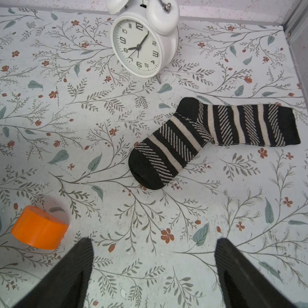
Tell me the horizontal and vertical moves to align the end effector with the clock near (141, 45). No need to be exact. left 2 cm and up 11 cm
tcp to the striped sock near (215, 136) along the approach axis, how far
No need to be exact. around 22 cm
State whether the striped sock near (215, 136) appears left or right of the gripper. right
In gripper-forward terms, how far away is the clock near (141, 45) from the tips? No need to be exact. around 27 cm
